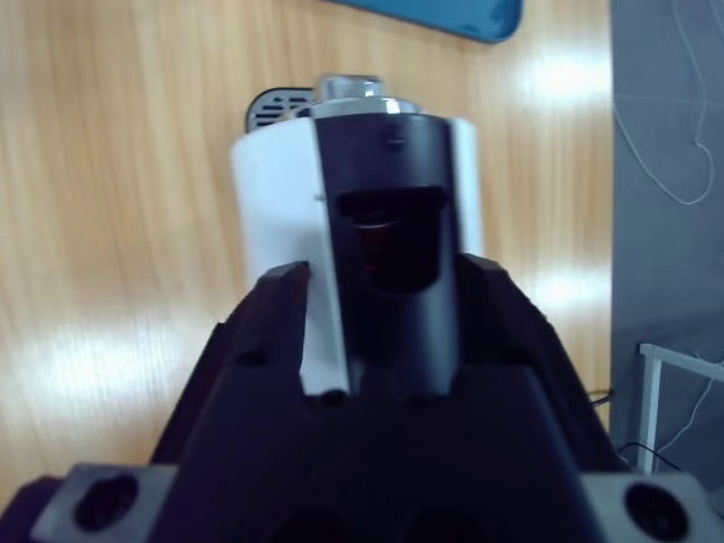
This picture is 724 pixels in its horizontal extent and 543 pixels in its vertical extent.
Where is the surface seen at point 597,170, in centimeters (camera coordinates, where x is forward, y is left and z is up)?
(41.8, -27.6, 11.8)

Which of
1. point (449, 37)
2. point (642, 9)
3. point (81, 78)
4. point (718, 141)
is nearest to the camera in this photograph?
point (81, 78)

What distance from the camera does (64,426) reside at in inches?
11.50

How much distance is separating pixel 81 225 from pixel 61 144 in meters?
0.06

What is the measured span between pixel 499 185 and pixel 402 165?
0.981 ft

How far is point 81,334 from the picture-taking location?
289 mm

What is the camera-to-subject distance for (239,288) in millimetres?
319

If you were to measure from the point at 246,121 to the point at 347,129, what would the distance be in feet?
0.67

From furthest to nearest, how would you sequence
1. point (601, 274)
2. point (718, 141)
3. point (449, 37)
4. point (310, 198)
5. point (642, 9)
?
point (718, 141) → point (642, 9) → point (601, 274) → point (449, 37) → point (310, 198)

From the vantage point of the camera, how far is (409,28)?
0.34 m

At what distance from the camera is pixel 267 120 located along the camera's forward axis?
289 millimetres

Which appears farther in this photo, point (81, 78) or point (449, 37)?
point (449, 37)

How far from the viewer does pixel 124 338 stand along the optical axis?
11.74 inches

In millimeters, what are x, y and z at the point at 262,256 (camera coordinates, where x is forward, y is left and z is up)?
(134, 36, 5)

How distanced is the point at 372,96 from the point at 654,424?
202.6cm

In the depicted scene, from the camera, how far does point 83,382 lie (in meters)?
0.29

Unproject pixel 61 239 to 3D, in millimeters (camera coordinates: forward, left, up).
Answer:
(279, 226, 24)

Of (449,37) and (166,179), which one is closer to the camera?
(166,179)

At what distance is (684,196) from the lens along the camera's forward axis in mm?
1507

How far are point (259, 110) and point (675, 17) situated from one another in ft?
6.48

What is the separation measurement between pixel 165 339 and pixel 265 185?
241 millimetres

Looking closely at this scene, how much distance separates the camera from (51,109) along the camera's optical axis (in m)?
0.27

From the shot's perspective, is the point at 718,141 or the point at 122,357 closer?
the point at 122,357
